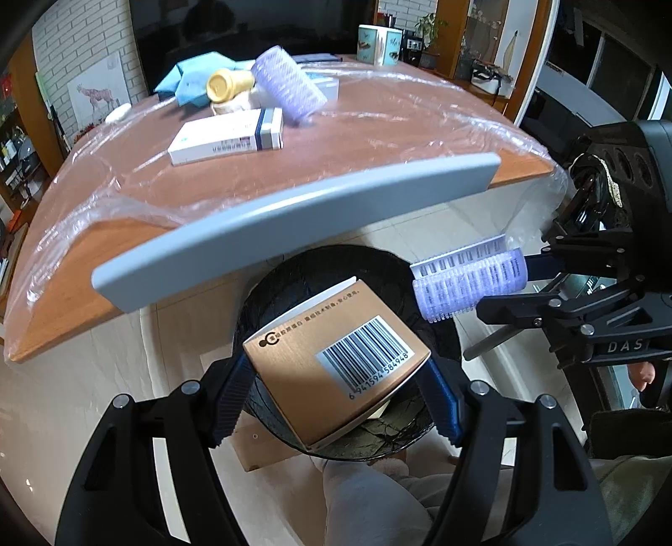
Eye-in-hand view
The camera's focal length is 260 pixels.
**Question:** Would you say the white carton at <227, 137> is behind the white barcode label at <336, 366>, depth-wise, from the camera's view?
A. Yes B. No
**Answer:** A. Yes

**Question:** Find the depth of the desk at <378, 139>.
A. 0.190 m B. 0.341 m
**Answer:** A. 0.190 m

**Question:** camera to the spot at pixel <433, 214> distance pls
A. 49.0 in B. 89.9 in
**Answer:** A. 49.0 in

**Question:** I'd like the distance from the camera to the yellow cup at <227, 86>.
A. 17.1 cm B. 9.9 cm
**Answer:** A. 17.1 cm

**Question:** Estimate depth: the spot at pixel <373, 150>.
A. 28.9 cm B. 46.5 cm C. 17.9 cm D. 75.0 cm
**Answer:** C. 17.9 cm

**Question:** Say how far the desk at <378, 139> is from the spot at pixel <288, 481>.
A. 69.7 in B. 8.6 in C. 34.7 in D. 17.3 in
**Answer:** C. 34.7 in

